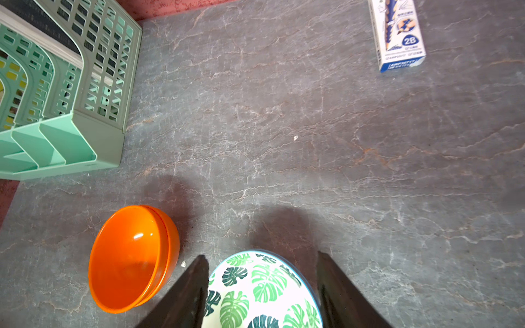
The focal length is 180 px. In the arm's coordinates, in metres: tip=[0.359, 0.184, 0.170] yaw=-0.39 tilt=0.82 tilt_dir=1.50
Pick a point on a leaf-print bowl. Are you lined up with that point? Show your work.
Leaf-print bowl: at (259, 292)
Spot straight below the gripper: (298, 240)
Error right in the picture ≈ -0.045 m
Error up in the picture ≈ -0.052 m
Picture right, in the arm's axes = (cos(yaw), sin(yaw)) = (cos(-0.39), sin(-0.39)) = (0.925, -0.380)
Picture up, in the arm's axes = (-sin(yaw), cos(yaw)) = (0.380, 0.925)
Move = error right * picture right + error up * picture up = -0.045 * (0.925, -0.380) + (-0.052) * (0.380, 0.925) = (-0.061, -0.031) m
New position = tip + move = (0.359, 0.184) + (-0.061, -0.031) = (0.298, 0.153) m
Distance to move = sqrt((-0.061)^2 + (-0.031)^2) = 0.068 m
Lined up (within 0.02 m)? 0.068 >= 0.02, so no
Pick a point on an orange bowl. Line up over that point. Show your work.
Orange bowl: at (130, 257)
Spot straight below the gripper: (298, 240)
Error right in the picture ≈ -0.237 m
Error up in the picture ≈ -0.027 m
Picture right, in the arm's axes = (cos(yaw), sin(yaw)) = (cos(-0.39), sin(-0.39)) = (0.925, -0.380)
Picture up, in the arm's axes = (-sin(yaw), cos(yaw)) = (0.380, 0.925)
Move = error right * picture right + error up * picture up = -0.237 * (0.925, -0.380) + (-0.027) * (0.380, 0.925) = (-0.229, 0.065) m
New position = tip + move = (0.359, 0.184) + (-0.229, 0.065) = (0.130, 0.249) m
Distance to move = sqrt((-0.229)^2 + 0.065^2) = 0.238 m
Lined up to begin with (within 0.02 m)? 0.238 >= 0.02, so no
